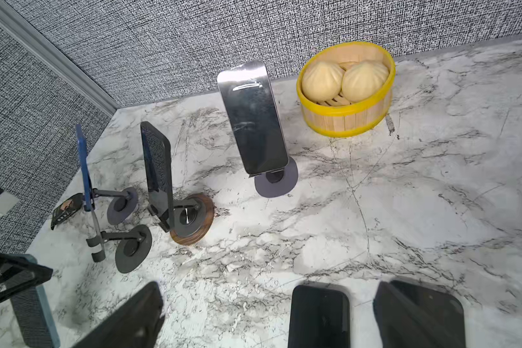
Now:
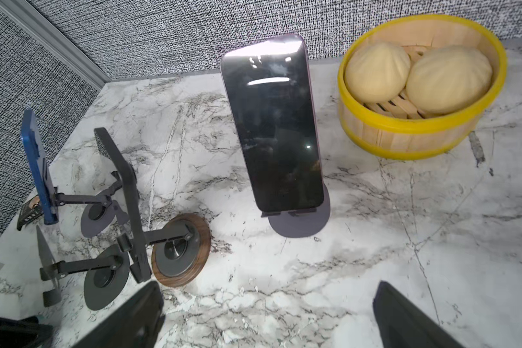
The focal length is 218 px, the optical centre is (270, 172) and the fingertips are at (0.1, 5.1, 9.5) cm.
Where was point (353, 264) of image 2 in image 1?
[314, 206]
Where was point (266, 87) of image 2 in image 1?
[245, 90]
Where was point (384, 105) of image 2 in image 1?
[329, 102]
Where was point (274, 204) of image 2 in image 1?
[257, 168]
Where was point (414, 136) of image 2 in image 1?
[345, 117]
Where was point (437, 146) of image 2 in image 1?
[363, 124]
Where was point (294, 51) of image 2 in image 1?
[260, 69]
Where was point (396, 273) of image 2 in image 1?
[341, 206]
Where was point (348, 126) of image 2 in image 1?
[307, 119]
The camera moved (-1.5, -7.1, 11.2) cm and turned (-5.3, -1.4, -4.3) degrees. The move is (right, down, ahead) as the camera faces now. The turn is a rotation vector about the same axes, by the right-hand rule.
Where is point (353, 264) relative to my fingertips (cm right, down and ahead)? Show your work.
Match in image 1: (314, 206)
Lens distortion: small
Corrected for the turn = (314, 206) rotated by (5.3, 1.4, 4.3) degrees = (317, 189)
Parallax in y = 189 - 264 = -75 px
Pixels from centre = 189 - 172 = 17 px
Depth = (focal length * move down - pixels from centre * move ahead) / parallax = (218 * (-7.1) - 17 * 11.2) / (-75) = (-1547.8 - 190.4) / (-75) = -1738.2 / (-75) = 23.2 cm
Right of the camera ≈ 8.9 cm
Down from the camera ≈ 9.2 cm
Offset = (right, down, depth) - fingertips = (8.9, 9.2, 23.2) - (0.1, 5.1, 9.5) = (8.8, 4.1, 13.7) cm
Would the fingertips close on that exact spot? no
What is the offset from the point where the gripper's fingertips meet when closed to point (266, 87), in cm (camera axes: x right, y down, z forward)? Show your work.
Match in image 1: (245, 90)
Lens distortion: small, but non-square pixels can throw off triangulation
Estimated depth ≈ 17.8 cm
Right of the camera ≈ -0.3 cm
Down from the camera ≈ -6.5 cm
Offset = (right, down, depth) - fingertips = (-0.3, -6.5, 17.8) - (0.1, 5.1, 9.5) = (-0.4, -11.6, 8.3) cm
Would the fingertips close on that exact spot? no
